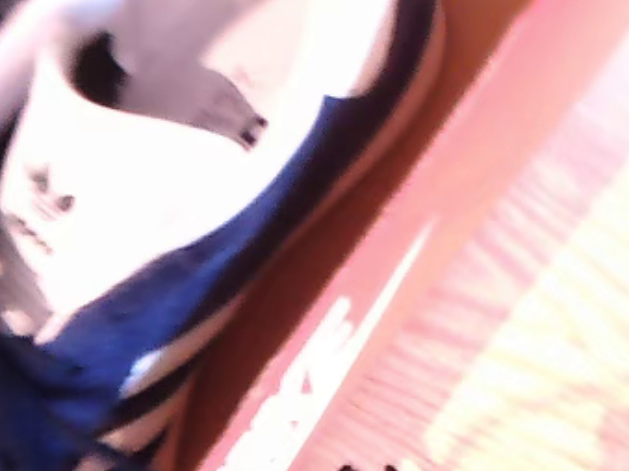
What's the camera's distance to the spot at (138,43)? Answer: That's 8 in.
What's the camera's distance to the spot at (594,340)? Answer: That's 9 in.
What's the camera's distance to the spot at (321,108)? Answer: That's 7 in.
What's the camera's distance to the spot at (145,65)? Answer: That's 8 in.
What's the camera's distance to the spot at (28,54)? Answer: That's 8 in.
